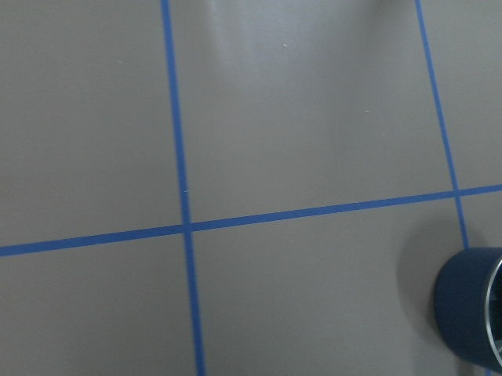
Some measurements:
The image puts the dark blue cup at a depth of 47 cm.
